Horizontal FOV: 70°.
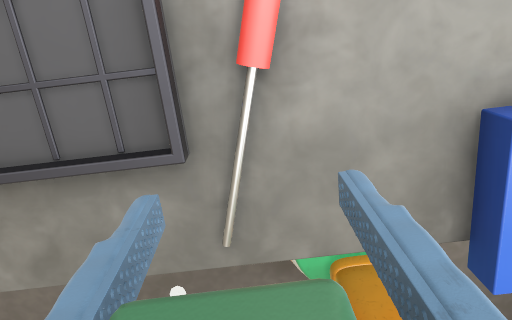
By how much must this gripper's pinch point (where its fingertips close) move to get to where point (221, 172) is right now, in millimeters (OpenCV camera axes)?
(-28, -7, 155)

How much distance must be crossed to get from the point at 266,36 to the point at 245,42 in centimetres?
1.6

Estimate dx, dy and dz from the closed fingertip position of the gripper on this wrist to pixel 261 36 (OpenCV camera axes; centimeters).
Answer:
(0.7, -10.7, 9.4)

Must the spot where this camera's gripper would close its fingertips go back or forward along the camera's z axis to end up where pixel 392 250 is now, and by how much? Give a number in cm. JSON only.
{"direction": "back", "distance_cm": 6.3}

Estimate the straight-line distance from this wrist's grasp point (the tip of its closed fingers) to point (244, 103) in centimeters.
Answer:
13.5

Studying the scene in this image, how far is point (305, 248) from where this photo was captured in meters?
0.35

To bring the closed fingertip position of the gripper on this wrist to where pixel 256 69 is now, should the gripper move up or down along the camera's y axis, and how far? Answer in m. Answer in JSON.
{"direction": "up", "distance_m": 0.087}

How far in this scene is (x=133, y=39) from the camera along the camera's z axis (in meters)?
0.28

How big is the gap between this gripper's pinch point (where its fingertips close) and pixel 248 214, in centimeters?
17.3

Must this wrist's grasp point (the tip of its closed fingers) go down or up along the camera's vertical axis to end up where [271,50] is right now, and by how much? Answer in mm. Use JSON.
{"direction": "up", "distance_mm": 100}

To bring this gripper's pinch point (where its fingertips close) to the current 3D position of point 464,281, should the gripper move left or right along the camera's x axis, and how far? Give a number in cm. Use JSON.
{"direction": "right", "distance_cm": 5.4}

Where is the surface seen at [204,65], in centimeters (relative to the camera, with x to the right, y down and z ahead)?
(-4.1, -7.6, 29.3)

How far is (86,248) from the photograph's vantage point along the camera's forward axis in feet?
1.13

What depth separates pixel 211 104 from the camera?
303 mm

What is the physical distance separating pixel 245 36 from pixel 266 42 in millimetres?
16

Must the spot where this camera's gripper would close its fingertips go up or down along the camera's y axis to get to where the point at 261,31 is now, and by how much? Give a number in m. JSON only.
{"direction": "up", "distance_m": 0.110}

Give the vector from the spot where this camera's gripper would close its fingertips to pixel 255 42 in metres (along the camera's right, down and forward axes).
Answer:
(0.002, -0.103, 0.095)

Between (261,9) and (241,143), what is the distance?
0.335ft

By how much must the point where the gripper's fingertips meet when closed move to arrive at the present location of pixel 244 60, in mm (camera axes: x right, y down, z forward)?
(-6, -91, 101)

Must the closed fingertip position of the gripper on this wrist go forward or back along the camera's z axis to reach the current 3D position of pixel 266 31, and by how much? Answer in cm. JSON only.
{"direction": "forward", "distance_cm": 9.4}
